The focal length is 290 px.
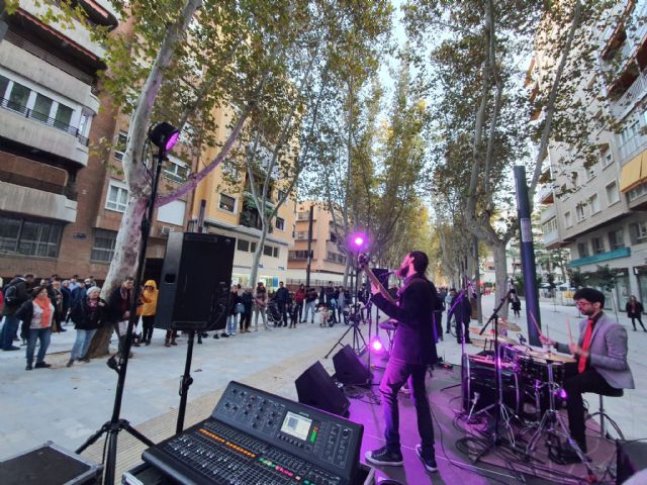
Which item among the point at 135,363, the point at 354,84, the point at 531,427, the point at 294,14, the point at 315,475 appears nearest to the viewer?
the point at 315,475

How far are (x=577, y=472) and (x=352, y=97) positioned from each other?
13813 mm

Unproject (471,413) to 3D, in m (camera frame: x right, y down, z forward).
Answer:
(2.09, 2.42, 4.09)

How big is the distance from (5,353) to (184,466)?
26.7 ft

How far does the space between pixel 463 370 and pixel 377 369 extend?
2476 mm

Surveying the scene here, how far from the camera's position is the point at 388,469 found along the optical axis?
292 cm

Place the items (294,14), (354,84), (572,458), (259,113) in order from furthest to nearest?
(354,84)
(259,113)
(294,14)
(572,458)

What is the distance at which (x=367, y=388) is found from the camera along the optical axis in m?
5.10

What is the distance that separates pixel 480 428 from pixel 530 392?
0.87 metres

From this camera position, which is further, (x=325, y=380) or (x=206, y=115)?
(x=206, y=115)

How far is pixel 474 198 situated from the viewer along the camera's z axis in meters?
9.28

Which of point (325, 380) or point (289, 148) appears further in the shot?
point (289, 148)

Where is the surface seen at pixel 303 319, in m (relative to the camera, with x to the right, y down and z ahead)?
(-1.13, 4.42, 16.55)

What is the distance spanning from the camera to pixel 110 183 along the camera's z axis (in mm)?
16328

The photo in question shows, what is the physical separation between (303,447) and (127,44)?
30.7ft

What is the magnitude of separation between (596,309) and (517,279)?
4067cm

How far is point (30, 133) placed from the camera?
1320cm

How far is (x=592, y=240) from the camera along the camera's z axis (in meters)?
23.9

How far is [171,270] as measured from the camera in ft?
10.1

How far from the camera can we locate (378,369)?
20.9ft

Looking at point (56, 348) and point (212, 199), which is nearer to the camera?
point (56, 348)

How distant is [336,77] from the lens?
12398 mm

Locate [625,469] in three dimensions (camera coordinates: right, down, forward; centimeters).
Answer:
(206, 155, 198)
